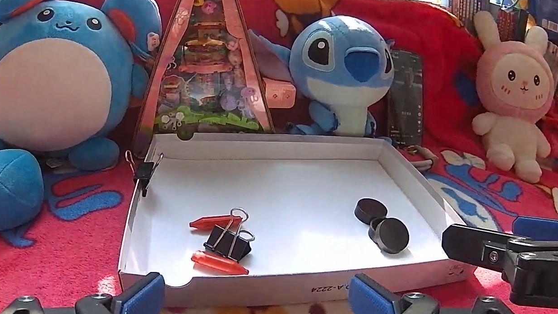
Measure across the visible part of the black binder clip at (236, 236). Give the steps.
Physical size ≈ 3.1 cm
Opposite edges: (217, 225), (250, 244)
Apparent size = √((250 − 217)² + (244 − 225)²) = 38 px
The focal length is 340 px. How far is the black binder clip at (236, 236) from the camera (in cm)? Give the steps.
Distance from the camera = focal length × physical size ÷ apparent size = 340 × 3.1 ÷ 38 = 27.7 cm
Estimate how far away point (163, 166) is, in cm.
36.6
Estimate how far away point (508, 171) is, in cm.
46.9
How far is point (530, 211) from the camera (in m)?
0.37
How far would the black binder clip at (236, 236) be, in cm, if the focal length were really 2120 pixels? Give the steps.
Distance from the camera = focal length × physical size ÷ apparent size = 2120 × 3.1 ÷ 38 = 172.9 cm
